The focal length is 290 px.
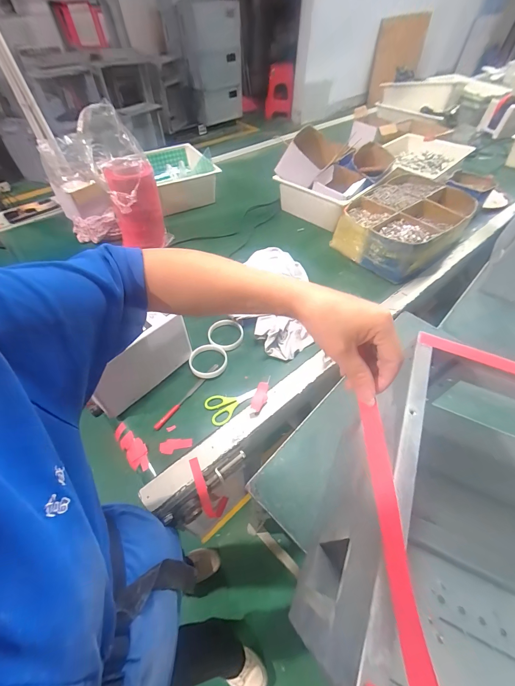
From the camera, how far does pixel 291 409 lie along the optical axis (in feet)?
2.046

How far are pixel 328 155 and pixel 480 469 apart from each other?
1.019 m

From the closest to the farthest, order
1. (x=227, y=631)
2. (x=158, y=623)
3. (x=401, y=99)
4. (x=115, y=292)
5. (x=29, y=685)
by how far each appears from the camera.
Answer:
(x=29, y=685), (x=115, y=292), (x=158, y=623), (x=227, y=631), (x=401, y=99)

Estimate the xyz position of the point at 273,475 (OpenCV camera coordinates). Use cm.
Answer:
(2.9, 24.0, 52.8)

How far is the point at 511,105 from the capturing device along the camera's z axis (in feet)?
4.744

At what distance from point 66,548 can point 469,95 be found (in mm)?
2250

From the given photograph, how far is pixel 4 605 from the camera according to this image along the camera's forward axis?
15.6 centimetres

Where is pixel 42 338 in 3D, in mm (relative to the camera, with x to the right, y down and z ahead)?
(-166, -3, 225)

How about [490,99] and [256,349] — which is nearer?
[256,349]

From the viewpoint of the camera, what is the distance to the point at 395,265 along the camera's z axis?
0.798m

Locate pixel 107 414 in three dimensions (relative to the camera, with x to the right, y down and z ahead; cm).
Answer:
(-28.9, 13.7, 56.2)

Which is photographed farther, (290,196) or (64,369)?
(290,196)

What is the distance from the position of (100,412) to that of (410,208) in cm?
99.4

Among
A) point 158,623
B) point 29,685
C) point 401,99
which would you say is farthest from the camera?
point 401,99

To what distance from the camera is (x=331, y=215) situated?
3.084 ft

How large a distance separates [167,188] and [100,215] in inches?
10.06

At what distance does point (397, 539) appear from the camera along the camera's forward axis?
0.195 metres

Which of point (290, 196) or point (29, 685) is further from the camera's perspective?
point (290, 196)

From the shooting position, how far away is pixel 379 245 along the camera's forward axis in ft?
2.647

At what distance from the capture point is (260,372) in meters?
0.640

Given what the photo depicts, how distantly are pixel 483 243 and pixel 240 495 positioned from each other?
112.4 cm

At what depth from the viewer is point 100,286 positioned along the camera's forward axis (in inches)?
10.38

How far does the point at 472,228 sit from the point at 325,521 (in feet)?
3.470
